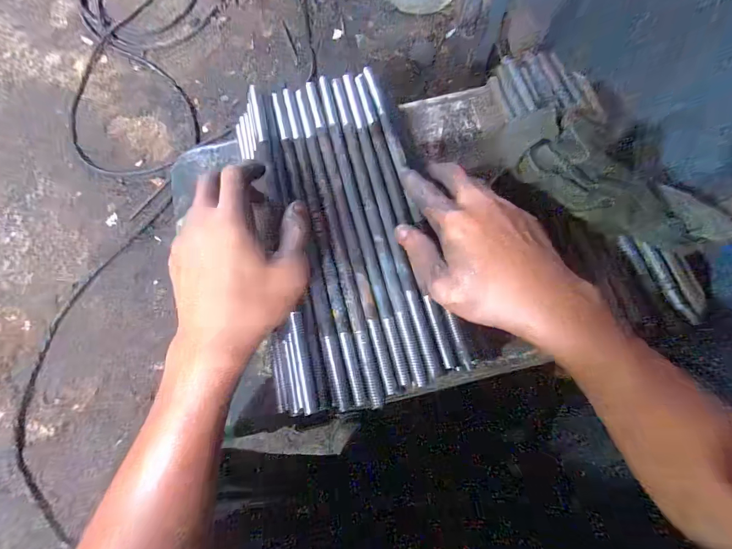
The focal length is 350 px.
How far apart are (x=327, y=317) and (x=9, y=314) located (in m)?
0.91

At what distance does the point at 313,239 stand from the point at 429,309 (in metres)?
0.12

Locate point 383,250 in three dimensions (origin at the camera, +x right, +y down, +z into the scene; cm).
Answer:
(1.5, -2.1, 29.7)

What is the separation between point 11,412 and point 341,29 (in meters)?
1.17

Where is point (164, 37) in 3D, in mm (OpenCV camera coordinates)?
(-553, -653, 953)

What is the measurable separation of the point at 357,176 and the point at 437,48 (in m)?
0.81

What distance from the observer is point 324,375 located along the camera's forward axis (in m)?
0.28

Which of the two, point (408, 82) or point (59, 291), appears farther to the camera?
point (408, 82)

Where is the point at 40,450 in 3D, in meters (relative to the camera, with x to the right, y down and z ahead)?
(-0.646, 0.349, 0.688)

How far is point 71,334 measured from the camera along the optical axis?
2.483 feet

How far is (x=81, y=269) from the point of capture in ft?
2.60

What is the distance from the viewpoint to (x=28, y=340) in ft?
2.50

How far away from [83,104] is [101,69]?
10.9 centimetres

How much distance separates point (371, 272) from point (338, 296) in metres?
0.04

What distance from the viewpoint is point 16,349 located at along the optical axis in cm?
76.0

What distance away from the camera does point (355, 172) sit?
12.70 inches

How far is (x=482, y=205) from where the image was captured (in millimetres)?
245

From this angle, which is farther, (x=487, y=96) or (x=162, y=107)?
(x=162, y=107)

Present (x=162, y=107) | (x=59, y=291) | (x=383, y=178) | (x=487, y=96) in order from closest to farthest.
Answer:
(x=383, y=178) → (x=487, y=96) → (x=59, y=291) → (x=162, y=107)

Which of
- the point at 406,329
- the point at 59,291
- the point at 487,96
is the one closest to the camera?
the point at 406,329

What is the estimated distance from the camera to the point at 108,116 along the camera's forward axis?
891mm

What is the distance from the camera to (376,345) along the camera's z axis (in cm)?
27.6

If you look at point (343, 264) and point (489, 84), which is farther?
point (489, 84)
